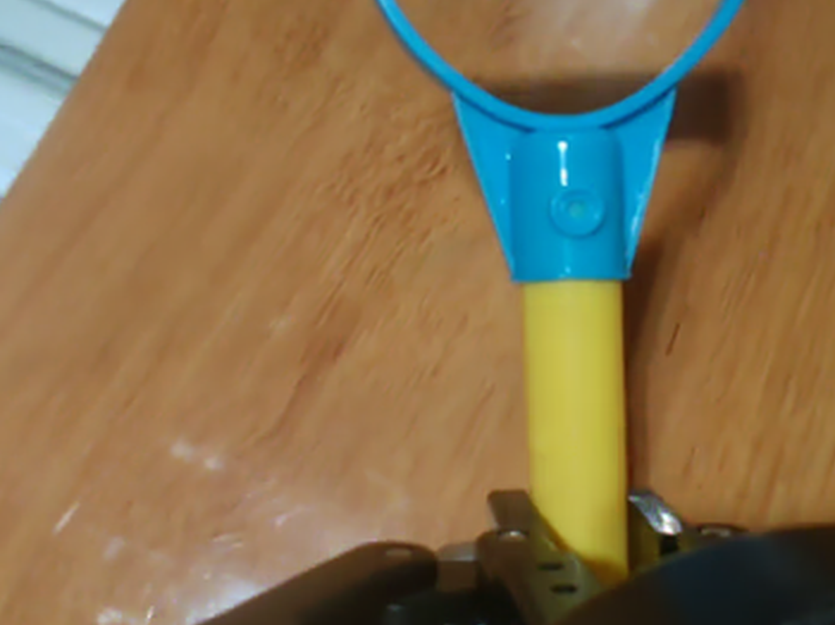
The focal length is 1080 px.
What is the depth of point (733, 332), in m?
0.296
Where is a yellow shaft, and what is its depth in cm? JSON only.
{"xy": [573, 332], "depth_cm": 16.9}
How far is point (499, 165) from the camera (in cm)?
17.7
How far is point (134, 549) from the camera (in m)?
0.289
